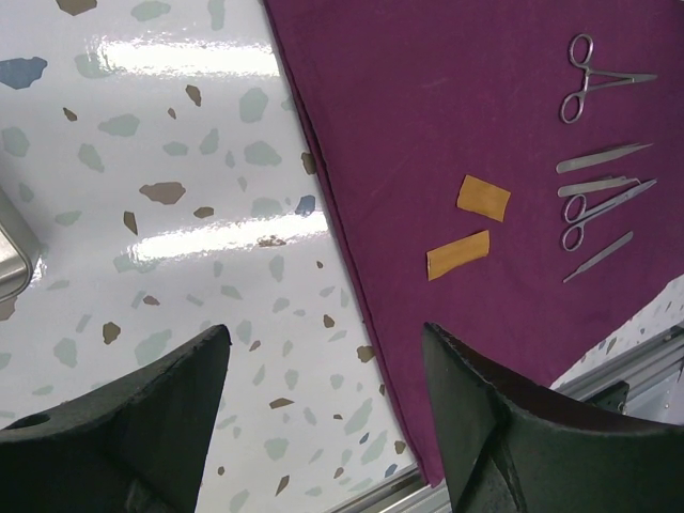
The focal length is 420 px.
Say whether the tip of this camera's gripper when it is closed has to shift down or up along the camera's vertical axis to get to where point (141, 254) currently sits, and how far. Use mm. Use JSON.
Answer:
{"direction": "up", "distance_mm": 27}

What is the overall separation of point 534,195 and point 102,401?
1.174 ft

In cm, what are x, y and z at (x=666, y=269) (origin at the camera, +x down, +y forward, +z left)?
(1.3, 54.4, -41.9)

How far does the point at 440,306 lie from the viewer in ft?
1.113

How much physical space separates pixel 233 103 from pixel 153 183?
0.189 feet

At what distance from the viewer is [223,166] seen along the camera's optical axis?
0.726 ft

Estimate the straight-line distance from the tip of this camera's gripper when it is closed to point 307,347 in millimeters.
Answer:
146

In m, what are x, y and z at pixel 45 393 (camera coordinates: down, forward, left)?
(0.069, 0.211, 0.156)

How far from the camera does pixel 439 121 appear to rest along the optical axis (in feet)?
0.922

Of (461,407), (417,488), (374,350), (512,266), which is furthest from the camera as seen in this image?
(417,488)

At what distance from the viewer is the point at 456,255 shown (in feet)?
1.081

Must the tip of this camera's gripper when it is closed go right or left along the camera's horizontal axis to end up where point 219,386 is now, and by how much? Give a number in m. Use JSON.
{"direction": "left", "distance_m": 0.034}

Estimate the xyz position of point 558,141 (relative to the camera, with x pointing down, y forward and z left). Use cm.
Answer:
(-10.1, 35.3, -17.9)

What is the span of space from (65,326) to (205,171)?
0.104 meters

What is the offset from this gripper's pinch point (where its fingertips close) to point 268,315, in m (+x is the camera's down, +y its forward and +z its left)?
(0.011, 0.116, 0.043)

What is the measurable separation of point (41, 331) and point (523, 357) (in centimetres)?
40.9

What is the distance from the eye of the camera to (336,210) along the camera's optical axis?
26.2cm

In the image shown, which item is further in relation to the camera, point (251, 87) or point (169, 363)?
point (251, 87)

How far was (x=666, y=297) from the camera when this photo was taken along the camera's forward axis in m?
0.585

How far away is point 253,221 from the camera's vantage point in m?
0.239

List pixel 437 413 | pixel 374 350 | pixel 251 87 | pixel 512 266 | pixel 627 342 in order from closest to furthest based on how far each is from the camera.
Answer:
pixel 437 413, pixel 251 87, pixel 374 350, pixel 512 266, pixel 627 342

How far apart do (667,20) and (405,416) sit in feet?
1.398

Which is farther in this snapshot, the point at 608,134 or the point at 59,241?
the point at 608,134

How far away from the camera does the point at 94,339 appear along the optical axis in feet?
0.706

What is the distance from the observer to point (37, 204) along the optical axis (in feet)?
0.607

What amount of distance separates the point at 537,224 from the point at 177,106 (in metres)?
0.309

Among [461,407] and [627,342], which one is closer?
[461,407]
